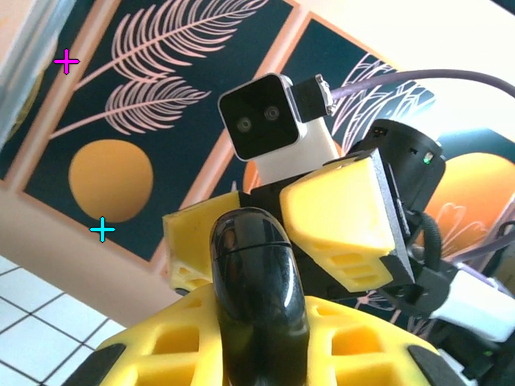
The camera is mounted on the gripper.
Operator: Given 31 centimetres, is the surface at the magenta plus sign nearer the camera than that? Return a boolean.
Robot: false
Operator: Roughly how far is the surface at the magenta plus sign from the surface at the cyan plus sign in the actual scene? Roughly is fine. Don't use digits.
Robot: thirty-five centimetres
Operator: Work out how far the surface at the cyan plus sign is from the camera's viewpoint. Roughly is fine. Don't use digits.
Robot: sixty-eight centimetres
